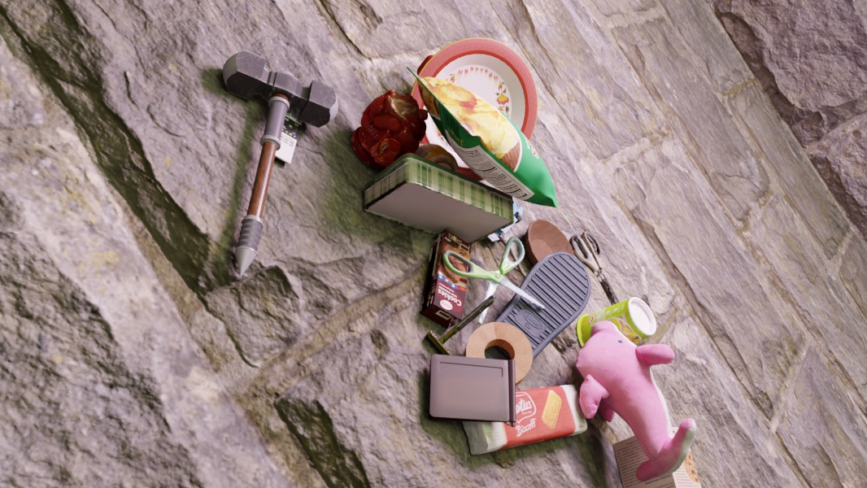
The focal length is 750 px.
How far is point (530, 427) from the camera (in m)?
1.046
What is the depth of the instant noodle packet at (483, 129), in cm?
109.3
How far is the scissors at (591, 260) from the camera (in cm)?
141.1
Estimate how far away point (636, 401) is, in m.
1.071
